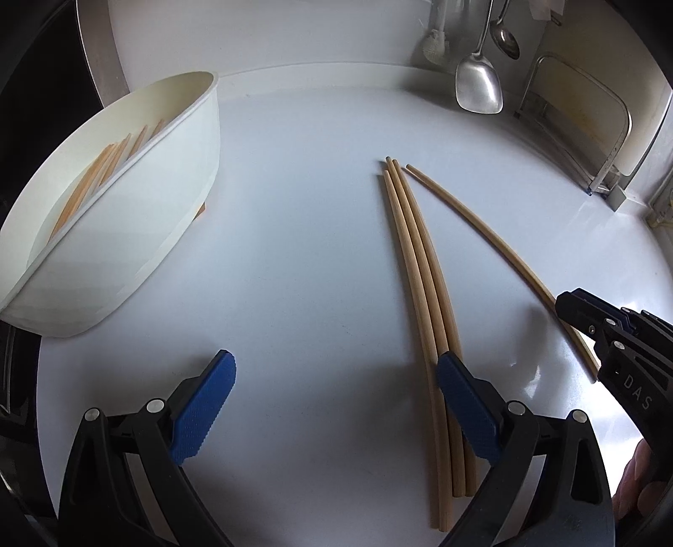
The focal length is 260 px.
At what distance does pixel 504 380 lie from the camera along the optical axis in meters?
0.12

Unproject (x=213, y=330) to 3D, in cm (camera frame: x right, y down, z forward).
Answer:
(-6.7, 2.6, 12.7)

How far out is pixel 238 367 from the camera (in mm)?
118

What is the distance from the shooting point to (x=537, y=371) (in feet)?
0.38

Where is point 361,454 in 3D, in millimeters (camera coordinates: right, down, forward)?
(11, 80, 100)

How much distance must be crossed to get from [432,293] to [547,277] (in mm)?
110

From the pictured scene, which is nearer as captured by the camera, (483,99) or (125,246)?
(125,246)

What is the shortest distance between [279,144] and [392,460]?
25.2cm

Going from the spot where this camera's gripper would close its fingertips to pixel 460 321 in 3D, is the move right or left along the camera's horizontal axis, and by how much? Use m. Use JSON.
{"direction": "right", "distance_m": 0.070}

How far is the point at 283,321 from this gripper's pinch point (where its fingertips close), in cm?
3.1

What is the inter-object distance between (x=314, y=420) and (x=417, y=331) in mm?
69

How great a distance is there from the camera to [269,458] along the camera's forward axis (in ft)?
0.32

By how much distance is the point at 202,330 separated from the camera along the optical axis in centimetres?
12.7

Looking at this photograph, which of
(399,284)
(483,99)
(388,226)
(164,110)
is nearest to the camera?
(399,284)

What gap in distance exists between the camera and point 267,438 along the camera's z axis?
102 mm

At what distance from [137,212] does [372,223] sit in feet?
0.46

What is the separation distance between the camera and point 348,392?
0.12 metres

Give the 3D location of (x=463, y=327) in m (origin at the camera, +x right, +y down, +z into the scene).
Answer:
(0.071, 0.026, 0.131)

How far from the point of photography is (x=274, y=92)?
0.29 meters

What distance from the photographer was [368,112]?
252 mm

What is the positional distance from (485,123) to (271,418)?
41.4 centimetres

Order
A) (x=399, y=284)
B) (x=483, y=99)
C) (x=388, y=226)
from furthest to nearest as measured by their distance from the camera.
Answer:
(x=483, y=99) > (x=388, y=226) > (x=399, y=284)

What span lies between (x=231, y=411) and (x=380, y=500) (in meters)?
0.08

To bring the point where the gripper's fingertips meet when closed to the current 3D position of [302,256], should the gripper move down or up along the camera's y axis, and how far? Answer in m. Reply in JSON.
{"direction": "up", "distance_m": 0.049}

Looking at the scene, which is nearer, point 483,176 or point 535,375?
point 535,375

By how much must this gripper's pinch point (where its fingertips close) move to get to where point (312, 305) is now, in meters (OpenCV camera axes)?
(-0.012, -0.022, 0.006)

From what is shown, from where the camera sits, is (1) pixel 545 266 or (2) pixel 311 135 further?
(2) pixel 311 135
